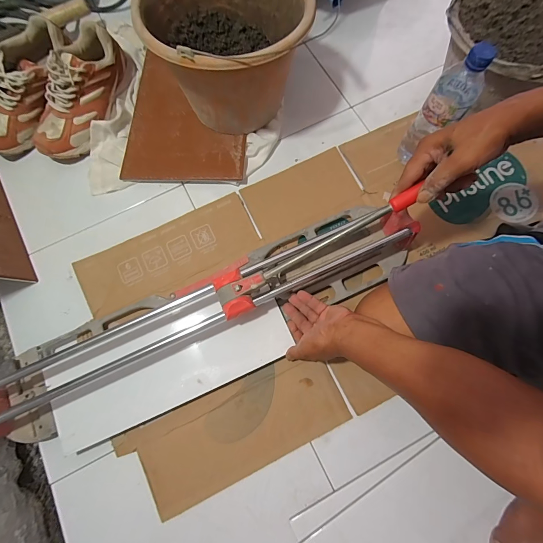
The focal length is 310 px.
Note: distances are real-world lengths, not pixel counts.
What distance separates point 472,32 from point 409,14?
30.1 centimetres

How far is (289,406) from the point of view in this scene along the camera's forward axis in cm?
50.8

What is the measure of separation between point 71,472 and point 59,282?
1.079ft

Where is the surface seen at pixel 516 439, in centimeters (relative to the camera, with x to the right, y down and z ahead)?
(20.4, 14.0, 25.6)

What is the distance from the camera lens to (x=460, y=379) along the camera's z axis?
30.8cm

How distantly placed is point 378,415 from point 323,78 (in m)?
0.711

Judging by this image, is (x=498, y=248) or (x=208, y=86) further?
(x=208, y=86)

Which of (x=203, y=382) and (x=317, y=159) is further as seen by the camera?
(x=317, y=159)

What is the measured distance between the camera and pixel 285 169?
2.101ft

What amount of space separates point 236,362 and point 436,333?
0.984ft

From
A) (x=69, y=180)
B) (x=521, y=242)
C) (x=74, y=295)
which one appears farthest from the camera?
(x=69, y=180)

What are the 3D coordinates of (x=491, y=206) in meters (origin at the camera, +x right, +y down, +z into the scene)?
(0.432, -0.127, 0.602)

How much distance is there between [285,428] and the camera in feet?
1.641

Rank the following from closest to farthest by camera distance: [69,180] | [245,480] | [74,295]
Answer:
1. [245,480]
2. [74,295]
3. [69,180]

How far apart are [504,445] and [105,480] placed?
551 mm

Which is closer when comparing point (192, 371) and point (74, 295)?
point (192, 371)

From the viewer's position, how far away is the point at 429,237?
57.9cm

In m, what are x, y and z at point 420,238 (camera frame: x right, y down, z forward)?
(0.282, -0.062, 0.579)

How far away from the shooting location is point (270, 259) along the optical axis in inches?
19.56

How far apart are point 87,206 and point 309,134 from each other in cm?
49.0

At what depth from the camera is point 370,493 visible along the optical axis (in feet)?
1.562

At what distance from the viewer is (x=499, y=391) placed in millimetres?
287

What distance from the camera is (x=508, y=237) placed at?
15.78 inches
